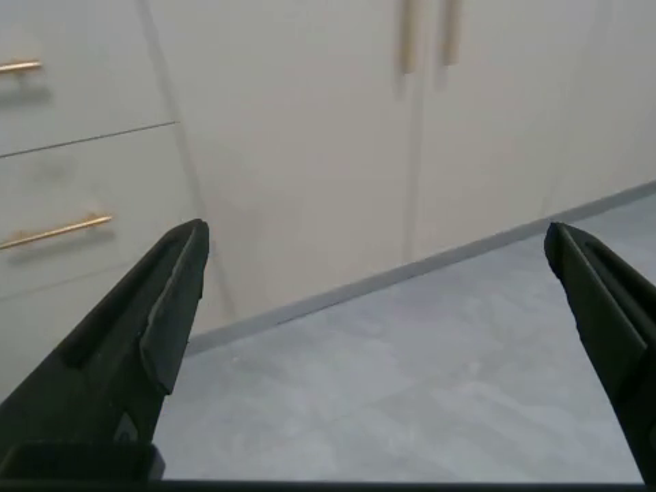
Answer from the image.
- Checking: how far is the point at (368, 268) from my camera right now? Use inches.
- 43.2 inches
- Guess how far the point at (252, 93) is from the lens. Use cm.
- 70.5 centimetres
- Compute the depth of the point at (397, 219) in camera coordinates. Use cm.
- 103.3 centimetres
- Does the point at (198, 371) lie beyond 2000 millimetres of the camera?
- No
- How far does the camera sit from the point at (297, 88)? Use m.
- 0.734 metres
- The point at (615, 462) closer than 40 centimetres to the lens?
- No
